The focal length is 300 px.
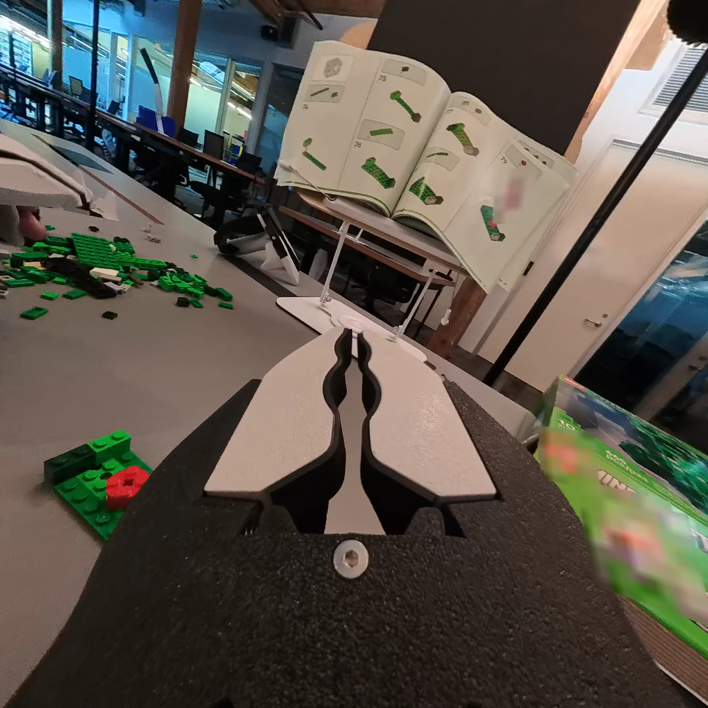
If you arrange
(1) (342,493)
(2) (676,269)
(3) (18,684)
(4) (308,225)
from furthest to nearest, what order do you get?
(2) (676,269)
(4) (308,225)
(1) (342,493)
(3) (18,684)

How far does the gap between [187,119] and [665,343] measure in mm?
7139

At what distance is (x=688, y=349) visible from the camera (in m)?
2.728

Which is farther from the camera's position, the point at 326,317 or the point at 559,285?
the point at 559,285

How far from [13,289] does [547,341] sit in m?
3.870

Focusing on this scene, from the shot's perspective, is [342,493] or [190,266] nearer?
[342,493]

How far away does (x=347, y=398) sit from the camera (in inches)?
11.76

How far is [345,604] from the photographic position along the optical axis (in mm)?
44

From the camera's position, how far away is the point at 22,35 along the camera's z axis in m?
4.152

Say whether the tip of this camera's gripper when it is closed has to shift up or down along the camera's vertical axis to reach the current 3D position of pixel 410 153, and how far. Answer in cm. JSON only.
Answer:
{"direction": "up", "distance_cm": 23.5}

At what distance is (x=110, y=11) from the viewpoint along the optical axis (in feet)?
15.866

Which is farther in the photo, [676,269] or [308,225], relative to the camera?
[676,269]

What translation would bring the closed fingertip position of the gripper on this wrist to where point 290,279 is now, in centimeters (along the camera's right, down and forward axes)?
(-12.8, -14.1, 45.8)

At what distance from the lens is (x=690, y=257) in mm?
2639

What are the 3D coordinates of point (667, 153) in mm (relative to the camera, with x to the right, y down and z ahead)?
(2734, -1747, 2589)

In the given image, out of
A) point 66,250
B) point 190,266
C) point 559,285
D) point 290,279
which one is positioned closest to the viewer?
point 66,250

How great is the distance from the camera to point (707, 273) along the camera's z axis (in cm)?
260.6

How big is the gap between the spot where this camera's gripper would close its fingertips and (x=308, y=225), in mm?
2172

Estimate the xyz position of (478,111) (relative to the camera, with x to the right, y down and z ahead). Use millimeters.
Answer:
(152, -295, 362)

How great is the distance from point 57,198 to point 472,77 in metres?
0.458

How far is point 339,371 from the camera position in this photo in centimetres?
10.1

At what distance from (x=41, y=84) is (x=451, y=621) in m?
7.231

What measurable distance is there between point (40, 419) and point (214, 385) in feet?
0.320

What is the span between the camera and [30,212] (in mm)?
178

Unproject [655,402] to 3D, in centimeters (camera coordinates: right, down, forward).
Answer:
(285.8, 46.0, 281.6)

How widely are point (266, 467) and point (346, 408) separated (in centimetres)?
21.6

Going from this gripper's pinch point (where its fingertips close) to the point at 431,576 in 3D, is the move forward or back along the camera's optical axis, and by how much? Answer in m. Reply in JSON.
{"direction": "back", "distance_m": 0.096}
